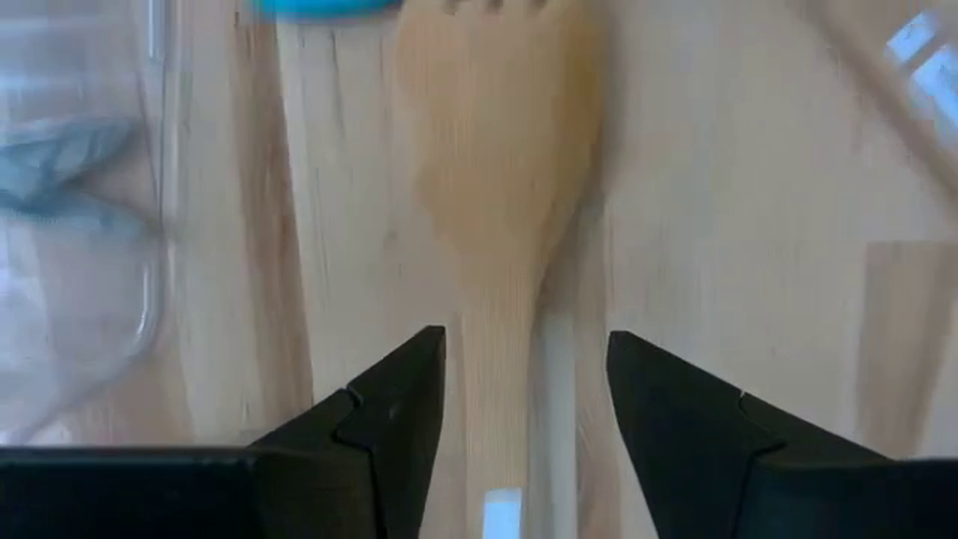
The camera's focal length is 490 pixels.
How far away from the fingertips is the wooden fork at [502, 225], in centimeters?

4.4cm

